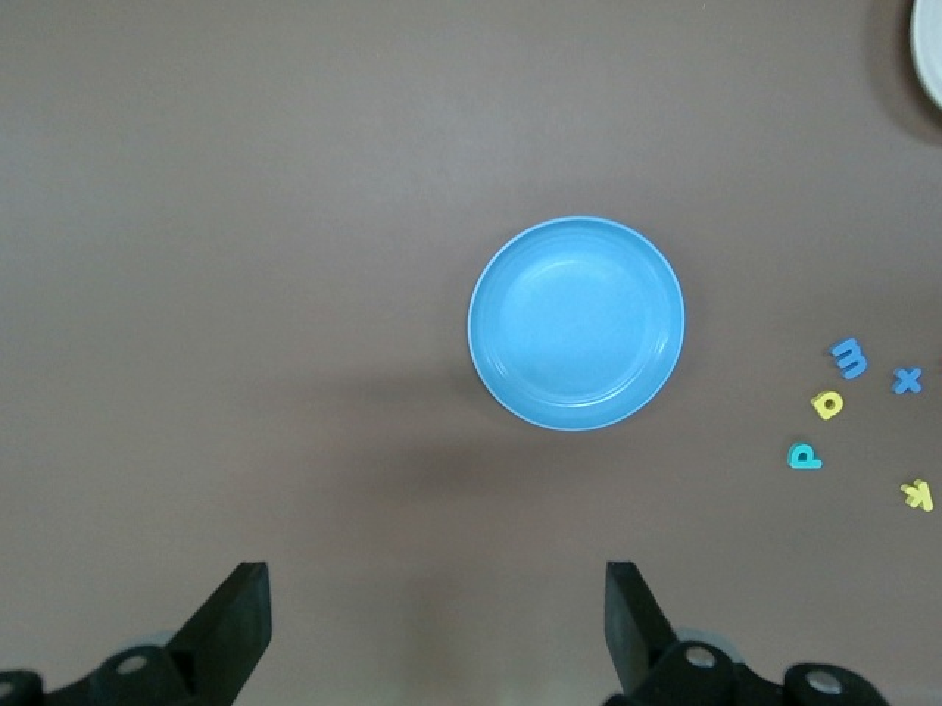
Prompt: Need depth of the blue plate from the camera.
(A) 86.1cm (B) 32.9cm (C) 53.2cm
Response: (C) 53.2cm

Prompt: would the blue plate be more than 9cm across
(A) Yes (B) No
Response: (A) Yes

